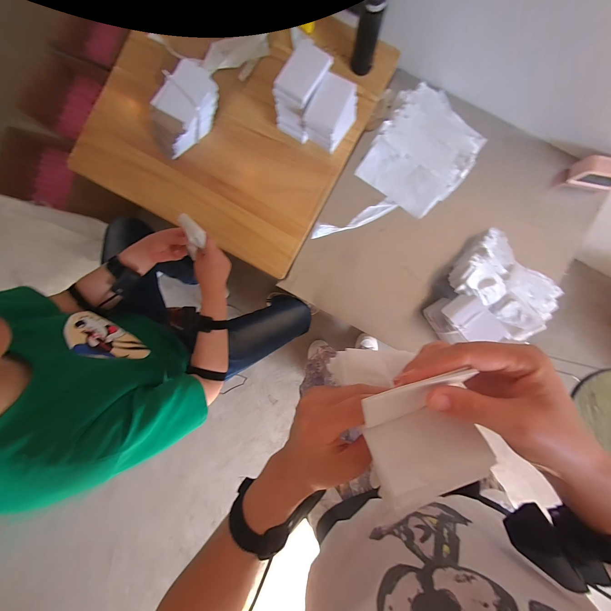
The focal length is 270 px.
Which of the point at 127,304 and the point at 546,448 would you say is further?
the point at 127,304

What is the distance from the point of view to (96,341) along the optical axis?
545mm

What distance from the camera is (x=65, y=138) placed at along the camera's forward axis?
3.879 feet

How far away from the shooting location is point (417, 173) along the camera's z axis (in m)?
0.847

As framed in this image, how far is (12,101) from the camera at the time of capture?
1052 mm

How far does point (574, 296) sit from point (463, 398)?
189.6cm

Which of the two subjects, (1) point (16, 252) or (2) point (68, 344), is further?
(1) point (16, 252)

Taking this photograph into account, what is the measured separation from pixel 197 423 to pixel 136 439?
0.147m

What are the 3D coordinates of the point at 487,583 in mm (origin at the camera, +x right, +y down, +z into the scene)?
(113, 173, 167)

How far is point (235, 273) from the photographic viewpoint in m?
1.330

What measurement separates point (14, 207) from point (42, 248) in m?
0.127

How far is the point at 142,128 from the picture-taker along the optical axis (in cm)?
82.9

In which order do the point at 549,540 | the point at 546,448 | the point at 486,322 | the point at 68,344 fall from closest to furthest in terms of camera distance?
the point at 546,448
the point at 549,540
the point at 68,344
the point at 486,322

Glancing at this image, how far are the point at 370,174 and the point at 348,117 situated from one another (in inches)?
7.12

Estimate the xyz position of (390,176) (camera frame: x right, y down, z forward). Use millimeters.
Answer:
(274, -415, 862)

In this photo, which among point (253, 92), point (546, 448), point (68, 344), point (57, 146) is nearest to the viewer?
point (546, 448)

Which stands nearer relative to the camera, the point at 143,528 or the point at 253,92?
the point at 253,92

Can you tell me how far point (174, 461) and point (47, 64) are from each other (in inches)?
75.29

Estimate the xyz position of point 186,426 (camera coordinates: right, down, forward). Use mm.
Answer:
(-238, 242, 535)

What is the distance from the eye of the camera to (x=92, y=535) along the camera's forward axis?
1435mm

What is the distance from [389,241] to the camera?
88.9cm

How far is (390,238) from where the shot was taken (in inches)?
34.79

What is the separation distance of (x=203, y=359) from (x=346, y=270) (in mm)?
565
